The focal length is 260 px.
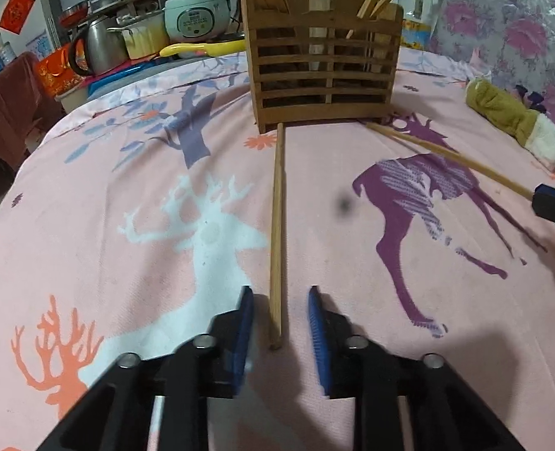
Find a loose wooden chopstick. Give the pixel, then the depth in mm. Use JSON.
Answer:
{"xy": [277, 213], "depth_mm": 162}

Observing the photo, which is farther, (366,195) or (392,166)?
(392,166)

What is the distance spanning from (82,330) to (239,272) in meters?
0.107

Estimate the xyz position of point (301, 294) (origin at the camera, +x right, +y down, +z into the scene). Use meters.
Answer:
(0.012, 0.036, 0.128)

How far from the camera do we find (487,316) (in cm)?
10.9

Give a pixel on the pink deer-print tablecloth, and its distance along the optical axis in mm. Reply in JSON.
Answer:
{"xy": [115, 205], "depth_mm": 175}

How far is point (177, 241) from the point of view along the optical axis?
0.495 feet

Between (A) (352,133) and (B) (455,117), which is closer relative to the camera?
(A) (352,133)

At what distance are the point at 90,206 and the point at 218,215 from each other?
124 millimetres

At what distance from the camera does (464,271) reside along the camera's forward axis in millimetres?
130

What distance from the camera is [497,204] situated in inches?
6.48

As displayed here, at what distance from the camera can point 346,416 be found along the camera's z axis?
0.087m

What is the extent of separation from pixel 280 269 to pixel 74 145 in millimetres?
347

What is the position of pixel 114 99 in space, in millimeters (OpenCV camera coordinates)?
(-291, -226, 346)

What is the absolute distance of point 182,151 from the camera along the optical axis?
21.4 centimetres

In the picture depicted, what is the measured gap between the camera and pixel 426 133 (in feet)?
0.750

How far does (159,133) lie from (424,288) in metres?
0.268

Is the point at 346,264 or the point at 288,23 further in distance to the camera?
the point at 288,23

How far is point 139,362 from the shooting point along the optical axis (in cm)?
6.3
